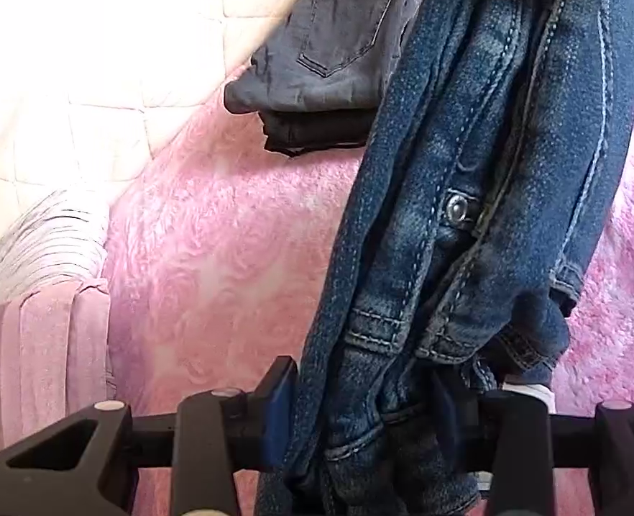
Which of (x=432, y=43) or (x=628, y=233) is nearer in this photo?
(x=432, y=43)

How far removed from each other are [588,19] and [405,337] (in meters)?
0.086

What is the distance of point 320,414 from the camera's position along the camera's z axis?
0.414 ft

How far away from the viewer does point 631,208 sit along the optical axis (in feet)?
1.178

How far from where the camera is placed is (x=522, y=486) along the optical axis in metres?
0.068

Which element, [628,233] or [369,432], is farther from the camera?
[628,233]

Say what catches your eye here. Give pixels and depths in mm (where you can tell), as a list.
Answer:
- blue jeans (489, 141): 114 mm
- lilac pillow (15, 350)
- cream quilted headboard (144, 69)

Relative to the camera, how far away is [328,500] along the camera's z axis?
0.427ft

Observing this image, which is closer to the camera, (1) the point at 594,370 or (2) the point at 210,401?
(2) the point at 210,401

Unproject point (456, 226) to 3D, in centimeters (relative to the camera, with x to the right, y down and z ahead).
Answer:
(3.1, -0.7, 11.6)

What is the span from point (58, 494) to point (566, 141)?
0.119 metres

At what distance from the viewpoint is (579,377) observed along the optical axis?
0.358 meters

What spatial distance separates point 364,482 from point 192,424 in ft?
0.187

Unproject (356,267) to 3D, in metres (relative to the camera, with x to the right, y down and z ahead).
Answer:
(0.009, 0.002, 0.120)

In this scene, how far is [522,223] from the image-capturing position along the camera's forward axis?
11.1 cm

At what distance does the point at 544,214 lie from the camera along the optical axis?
0.110m

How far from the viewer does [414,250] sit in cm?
11.7

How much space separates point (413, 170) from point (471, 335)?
1.54 inches
